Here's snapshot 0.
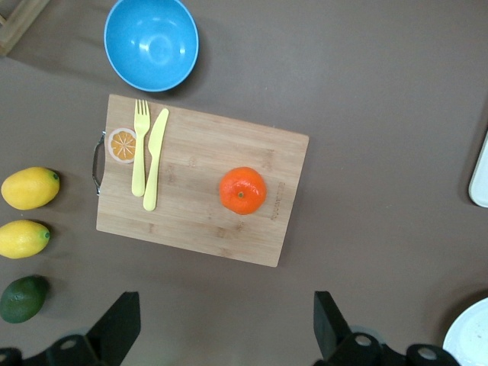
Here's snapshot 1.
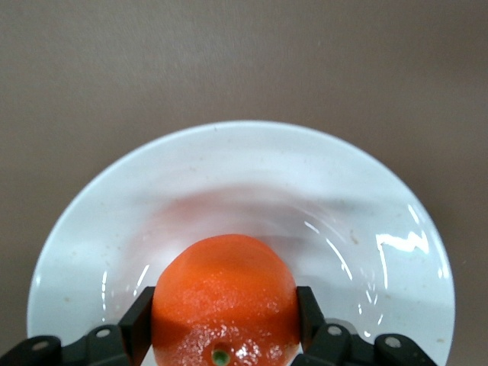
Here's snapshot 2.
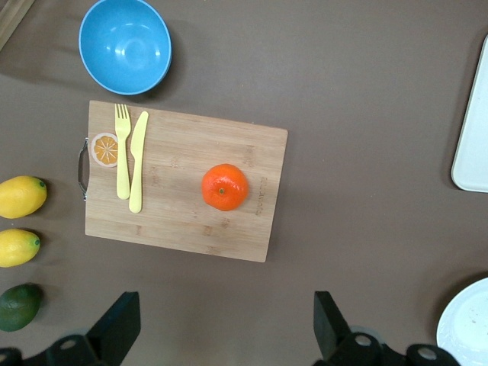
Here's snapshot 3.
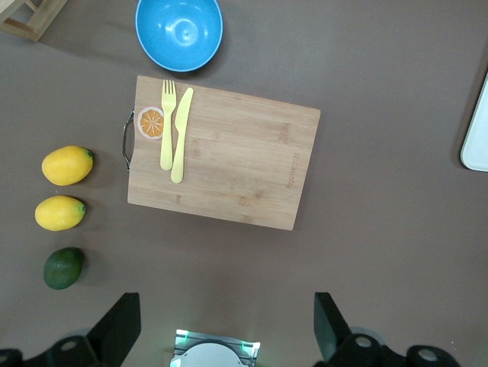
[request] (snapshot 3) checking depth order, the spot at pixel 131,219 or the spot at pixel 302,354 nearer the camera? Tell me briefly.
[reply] Going with the spot at pixel 131,219.
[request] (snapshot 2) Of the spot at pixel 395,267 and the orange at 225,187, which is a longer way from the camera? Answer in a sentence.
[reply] The spot at pixel 395,267 is farther.
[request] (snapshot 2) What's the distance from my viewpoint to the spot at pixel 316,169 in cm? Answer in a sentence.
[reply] The camera is 50.2 centimeters from the spot at pixel 316,169.
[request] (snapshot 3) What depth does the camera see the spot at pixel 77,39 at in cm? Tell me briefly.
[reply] Around 49.7 centimeters.
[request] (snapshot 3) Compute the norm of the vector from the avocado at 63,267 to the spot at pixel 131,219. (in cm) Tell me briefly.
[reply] About 14.9 centimeters.
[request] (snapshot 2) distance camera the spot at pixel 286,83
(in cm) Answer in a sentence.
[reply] I'd estimate 47.5 centimeters.
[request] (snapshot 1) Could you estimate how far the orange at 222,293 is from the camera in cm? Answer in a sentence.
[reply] The depth is 12.3 centimeters.
